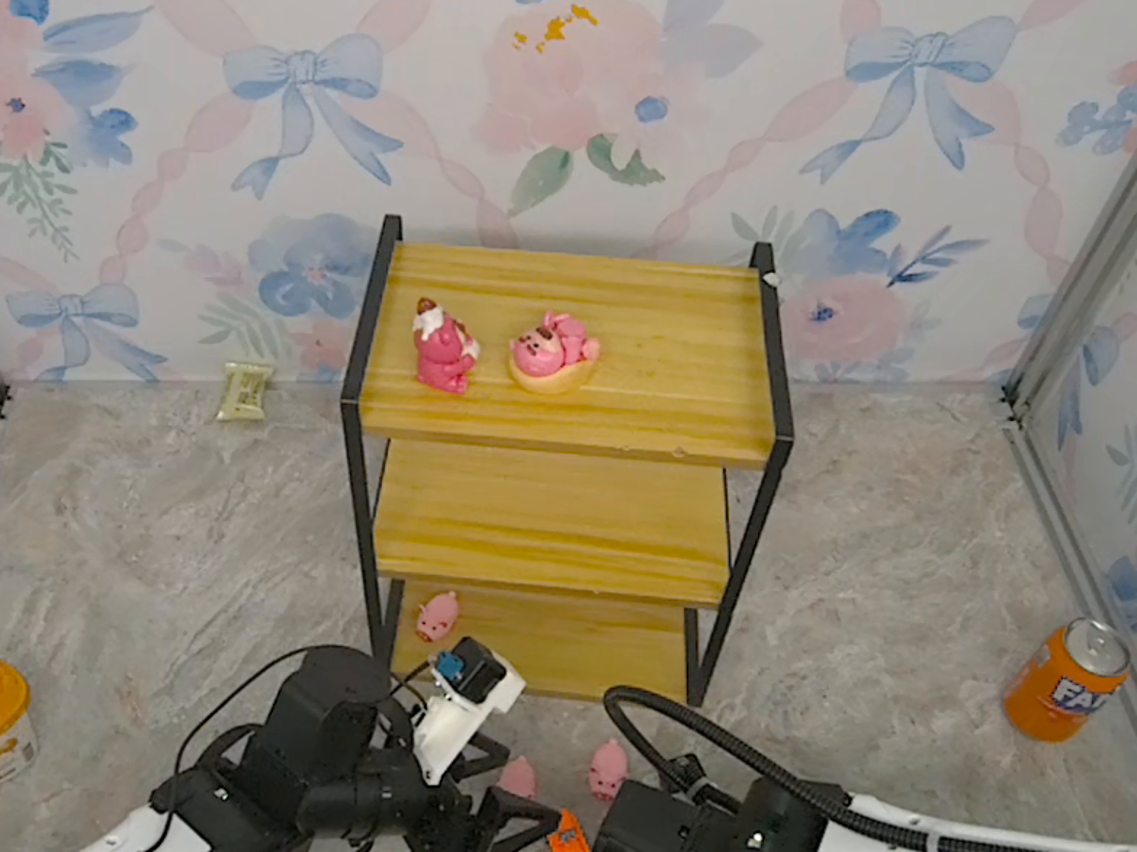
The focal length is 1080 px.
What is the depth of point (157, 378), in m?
1.256
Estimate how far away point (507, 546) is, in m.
0.871
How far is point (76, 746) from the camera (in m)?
0.957
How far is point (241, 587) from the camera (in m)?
1.061
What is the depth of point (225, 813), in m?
0.630
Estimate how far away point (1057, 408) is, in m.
1.213
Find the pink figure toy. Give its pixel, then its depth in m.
(446, 353), 0.717 m
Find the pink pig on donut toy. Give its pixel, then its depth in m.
(549, 357), 0.728 m
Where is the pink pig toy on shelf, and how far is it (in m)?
(434, 616), 1.002 m
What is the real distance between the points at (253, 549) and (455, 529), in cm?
29.0
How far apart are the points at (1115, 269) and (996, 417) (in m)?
0.204
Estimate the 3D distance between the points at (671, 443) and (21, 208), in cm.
72.1
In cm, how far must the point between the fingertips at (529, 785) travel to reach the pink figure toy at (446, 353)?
31.8
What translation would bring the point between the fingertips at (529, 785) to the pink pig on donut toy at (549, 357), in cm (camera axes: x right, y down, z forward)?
0.9, -30.3, -5.9
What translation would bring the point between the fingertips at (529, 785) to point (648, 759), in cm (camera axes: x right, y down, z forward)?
8.3, -2.3, -1.9
